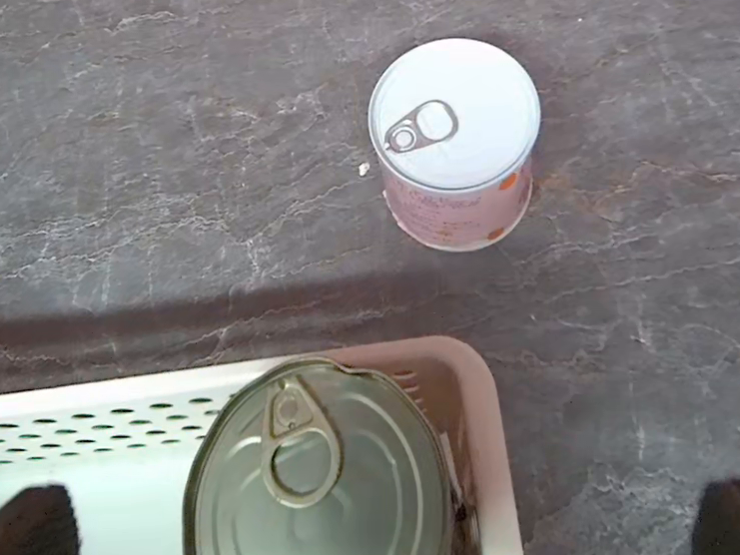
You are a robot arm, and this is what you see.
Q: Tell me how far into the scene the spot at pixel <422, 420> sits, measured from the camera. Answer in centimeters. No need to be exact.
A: approx. 20 cm
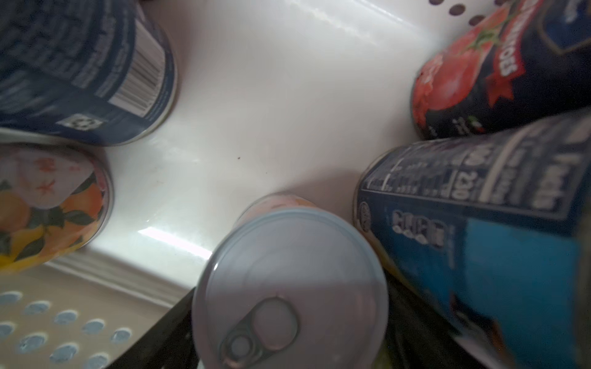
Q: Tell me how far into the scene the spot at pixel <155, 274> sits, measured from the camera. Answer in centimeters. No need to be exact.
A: approx. 14 cm
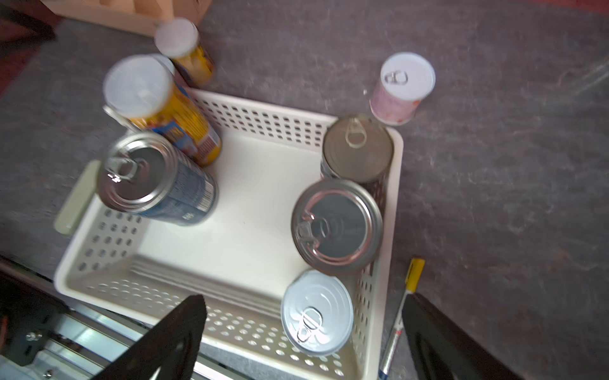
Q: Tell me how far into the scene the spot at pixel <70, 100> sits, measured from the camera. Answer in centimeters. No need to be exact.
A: approx. 40 cm
